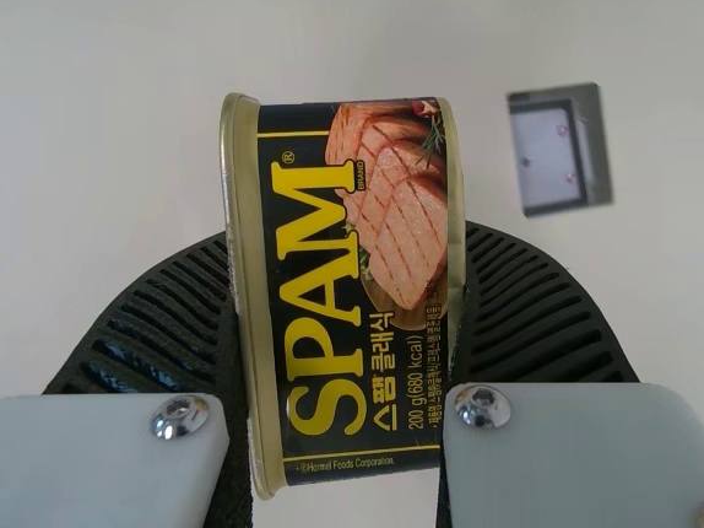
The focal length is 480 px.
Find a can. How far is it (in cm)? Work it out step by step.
Position in the image: (355, 284)
Edges: (337, 103), (363, 476)
Size in pixels = √((363 − 337)² + (476 − 103)²) = 374 px
Real size ≈ 7.6 cm
Depth = focal length × real size / size in pixels = 480 × 7.6 / 374 = 9.8 cm
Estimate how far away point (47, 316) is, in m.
0.193
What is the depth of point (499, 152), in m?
0.233
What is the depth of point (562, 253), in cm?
24.3
